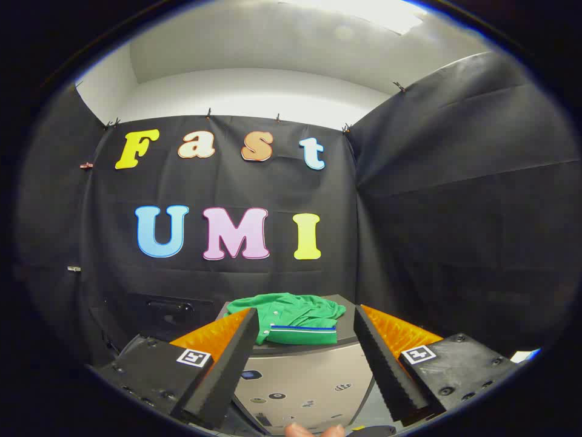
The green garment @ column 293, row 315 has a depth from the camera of 0.366 metres.
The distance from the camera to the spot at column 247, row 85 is 1.313 metres.
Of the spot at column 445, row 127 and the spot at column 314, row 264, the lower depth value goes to the spot at column 445, row 127.
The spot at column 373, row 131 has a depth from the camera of 1.010 metres.
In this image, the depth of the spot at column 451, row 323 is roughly 0.442 metres.
